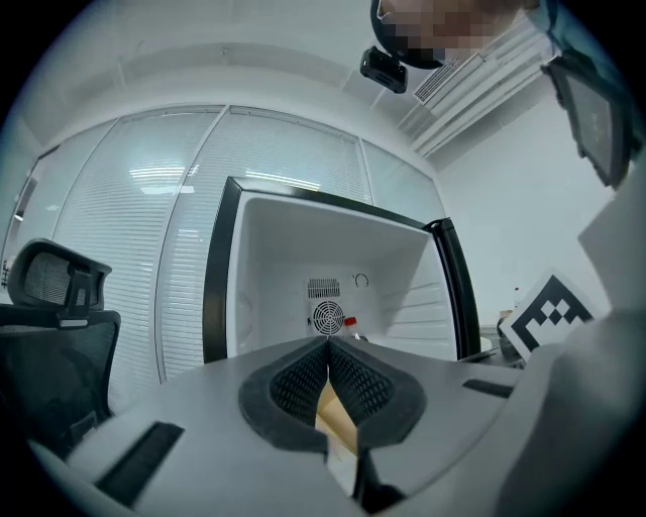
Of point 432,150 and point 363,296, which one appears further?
point 432,150

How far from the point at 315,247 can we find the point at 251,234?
0.140 m

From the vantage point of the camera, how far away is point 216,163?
2.046 ft

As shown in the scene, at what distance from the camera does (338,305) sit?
38.1 centimetres

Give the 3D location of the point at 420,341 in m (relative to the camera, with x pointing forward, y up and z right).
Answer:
(0.301, -0.196, 0.227)

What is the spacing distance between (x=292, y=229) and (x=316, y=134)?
112.2 cm

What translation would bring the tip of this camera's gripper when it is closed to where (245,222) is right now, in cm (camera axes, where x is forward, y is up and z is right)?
(4.7, 9.4, -9.6)

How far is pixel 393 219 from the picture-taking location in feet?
0.832

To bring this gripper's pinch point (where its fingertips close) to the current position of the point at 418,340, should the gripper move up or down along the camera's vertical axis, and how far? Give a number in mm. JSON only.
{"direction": "down", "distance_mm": 142}

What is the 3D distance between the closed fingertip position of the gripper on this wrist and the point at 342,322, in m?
0.281

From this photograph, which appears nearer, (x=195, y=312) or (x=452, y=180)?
(x=195, y=312)

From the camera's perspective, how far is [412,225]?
278 millimetres

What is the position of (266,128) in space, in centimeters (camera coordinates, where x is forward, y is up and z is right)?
(79.4, 87.0, -38.4)

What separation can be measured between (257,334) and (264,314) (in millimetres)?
45

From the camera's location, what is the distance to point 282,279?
345 mm

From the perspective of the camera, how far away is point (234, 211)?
143 millimetres

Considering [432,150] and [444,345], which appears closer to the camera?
[444,345]

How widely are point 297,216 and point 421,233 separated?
25.9cm

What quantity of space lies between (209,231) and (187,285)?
9.45 inches

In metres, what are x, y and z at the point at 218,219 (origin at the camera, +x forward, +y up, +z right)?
(0.134, 0.040, -0.108)

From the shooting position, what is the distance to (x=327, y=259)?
0.367 metres

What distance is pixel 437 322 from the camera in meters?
0.271

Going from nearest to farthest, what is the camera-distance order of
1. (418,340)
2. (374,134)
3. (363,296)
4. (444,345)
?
(444,345)
(418,340)
(363,296)
(374,134)

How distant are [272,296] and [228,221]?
224 millimetres

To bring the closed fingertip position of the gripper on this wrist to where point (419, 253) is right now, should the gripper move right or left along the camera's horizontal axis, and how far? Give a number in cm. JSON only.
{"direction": "right", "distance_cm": 21.5}

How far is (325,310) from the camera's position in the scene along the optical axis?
0.363m

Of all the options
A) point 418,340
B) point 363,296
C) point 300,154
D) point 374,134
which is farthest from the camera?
point 374,134
